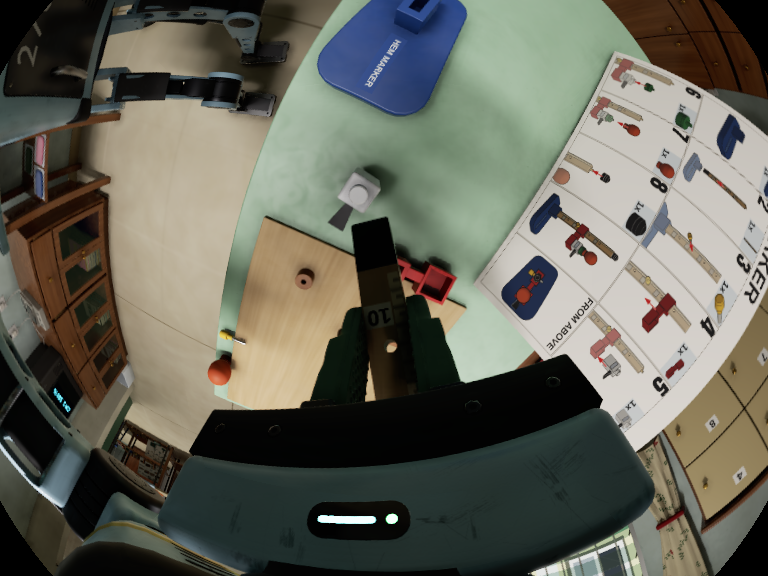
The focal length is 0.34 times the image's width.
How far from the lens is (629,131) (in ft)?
0.561

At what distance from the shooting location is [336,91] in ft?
0.712

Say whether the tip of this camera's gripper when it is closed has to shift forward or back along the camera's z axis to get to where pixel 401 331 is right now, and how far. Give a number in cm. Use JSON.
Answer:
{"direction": "back", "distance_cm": 1.8}

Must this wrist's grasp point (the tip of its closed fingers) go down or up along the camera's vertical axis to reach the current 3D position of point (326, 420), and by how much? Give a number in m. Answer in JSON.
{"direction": "down", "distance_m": 0.017}

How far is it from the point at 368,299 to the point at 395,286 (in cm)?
1.6

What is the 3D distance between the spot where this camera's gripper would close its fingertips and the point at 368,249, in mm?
41

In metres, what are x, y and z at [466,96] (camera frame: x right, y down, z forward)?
(0.088, -0.204, 0.221)

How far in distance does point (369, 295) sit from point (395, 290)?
0.015 metres

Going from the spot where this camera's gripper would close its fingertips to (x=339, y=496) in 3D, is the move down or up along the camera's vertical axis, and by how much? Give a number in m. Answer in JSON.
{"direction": "down", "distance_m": 0.024}

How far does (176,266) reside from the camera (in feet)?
3.664

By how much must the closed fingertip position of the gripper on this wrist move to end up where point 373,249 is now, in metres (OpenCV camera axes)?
(-0.009, -0.039, 0.003)

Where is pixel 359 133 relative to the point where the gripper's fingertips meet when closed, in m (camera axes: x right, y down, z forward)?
(-0.028, -0.177, 0.091)

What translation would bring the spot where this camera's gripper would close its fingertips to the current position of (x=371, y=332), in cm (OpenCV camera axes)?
(-0.9, 0.7, -1.5)

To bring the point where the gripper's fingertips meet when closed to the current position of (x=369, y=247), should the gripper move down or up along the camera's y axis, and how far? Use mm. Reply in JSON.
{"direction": "up", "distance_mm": 40}

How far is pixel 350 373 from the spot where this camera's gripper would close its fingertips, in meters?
0.060

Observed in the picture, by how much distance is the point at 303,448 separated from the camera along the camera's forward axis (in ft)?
0.172

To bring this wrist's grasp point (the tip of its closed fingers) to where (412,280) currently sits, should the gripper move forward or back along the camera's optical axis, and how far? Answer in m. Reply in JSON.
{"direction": "forward", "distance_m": 0.186}

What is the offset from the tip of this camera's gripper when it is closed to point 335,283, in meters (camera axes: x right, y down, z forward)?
(-0.063, -0.022, 0.175)

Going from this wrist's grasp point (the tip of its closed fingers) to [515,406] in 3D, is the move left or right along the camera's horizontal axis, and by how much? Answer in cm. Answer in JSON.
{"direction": "right", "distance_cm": 2.7}

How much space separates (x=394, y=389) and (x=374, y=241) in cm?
8.5
